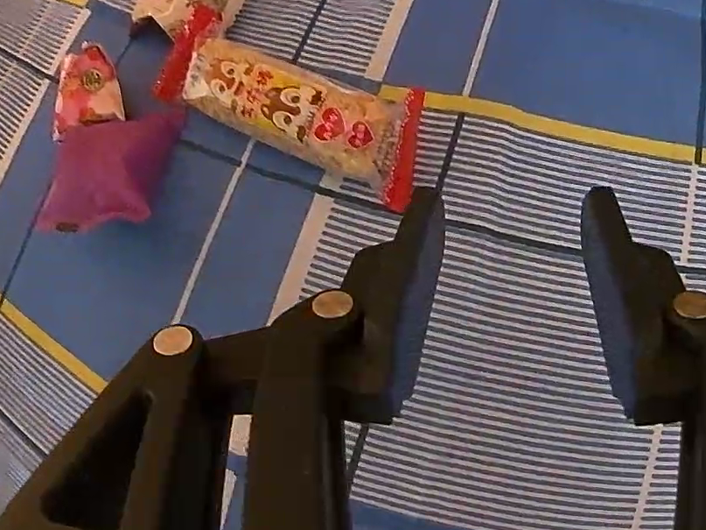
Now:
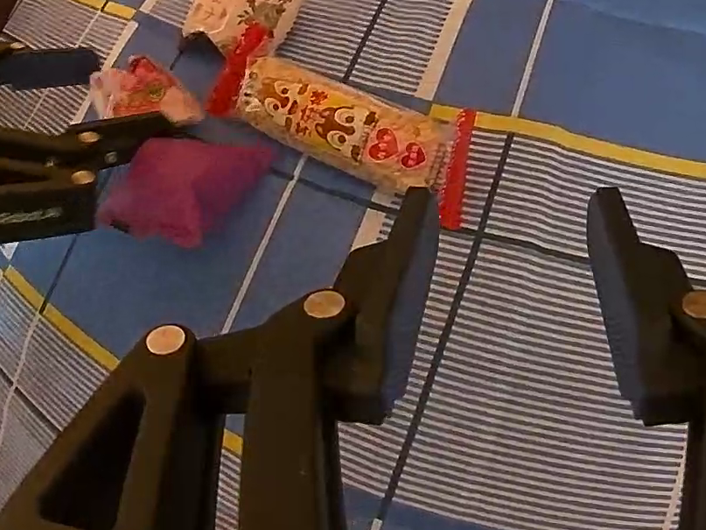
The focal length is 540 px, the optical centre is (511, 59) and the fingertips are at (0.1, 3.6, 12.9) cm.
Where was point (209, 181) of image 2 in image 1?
[152, 167]
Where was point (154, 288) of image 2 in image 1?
[103, 280]
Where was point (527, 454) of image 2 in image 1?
[487, 448]
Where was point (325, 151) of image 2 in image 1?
[271, 132]
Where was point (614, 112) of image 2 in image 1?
[571, 90]
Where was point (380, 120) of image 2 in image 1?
[327, 99]
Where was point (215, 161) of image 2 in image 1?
[159, 146]
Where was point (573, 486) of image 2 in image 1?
[536, 482]
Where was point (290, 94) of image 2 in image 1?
[236, 74]
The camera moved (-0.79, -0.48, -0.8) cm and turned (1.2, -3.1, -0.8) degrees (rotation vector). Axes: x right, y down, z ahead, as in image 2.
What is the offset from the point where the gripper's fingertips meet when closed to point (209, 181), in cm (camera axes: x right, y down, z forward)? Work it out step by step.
Same point in image 1: (152, 167)
Lens distortion: too large to triangulate
Estimated depth ≈ 18.0 cm
Right of the camera ≈ -11.6 cm
Down from the camera ≈ 4.7 cm
Offset = (right, down, depth) - fingertips = (-11.6, 4.7, 18.0) - (0.1, 3.6, 12.9) = (-11.7, 1.1, 5.1) cm
If I closed now, would that point be between the fingertips? no
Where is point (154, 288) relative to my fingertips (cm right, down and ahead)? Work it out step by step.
Same point in image 1: (103, 280)
Lens distortion: too large to triangulate
Estimated depth ≈ 17.1 cm
Right of the camera ≈ -14.7 cm
Down from the camera ≈ 9.4 cm
Offset = (right, down, depth) - fingertips = (-14.7, 9.4, 17.1) - (0.1, 3.6, 12.9) = (-14.8, 5.8, 4.2) cm
If I closed now, would that point be between the fingertips? no
